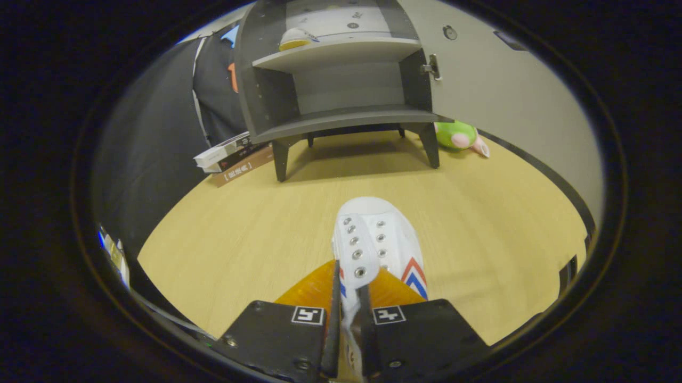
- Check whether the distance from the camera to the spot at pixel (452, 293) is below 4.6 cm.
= no
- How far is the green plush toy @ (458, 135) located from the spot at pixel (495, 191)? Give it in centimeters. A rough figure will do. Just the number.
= 15
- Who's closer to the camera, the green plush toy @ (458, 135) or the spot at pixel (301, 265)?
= spot at pixel (301, 265)
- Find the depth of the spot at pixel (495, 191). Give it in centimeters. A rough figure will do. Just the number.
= 20
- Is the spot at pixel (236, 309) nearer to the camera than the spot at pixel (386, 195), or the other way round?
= spot at pixel (236, 309)
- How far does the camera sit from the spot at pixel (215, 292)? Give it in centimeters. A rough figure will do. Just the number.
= 13
